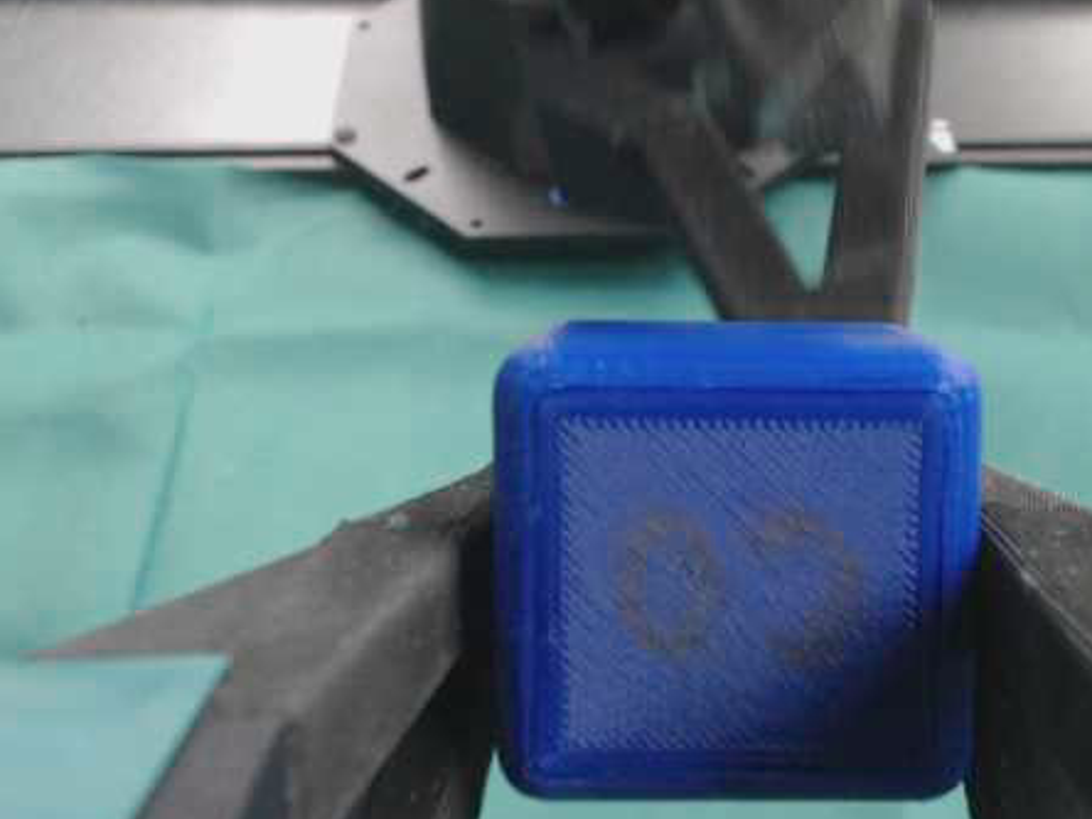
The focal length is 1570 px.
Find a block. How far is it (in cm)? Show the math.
Location: (734, 566)
Endpoints: (495, 560), (975, 560)
Span in pixels = 975 − 495 = 480 px
Actual span ≈ 4.1 cm
Distance from the camera = focal length × actual span ÷ span in pixels = 1570 × 4.1 ÷ 480 = 13.4 cm
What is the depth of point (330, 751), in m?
0.10
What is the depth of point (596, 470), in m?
0.13
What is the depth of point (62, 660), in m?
0.10
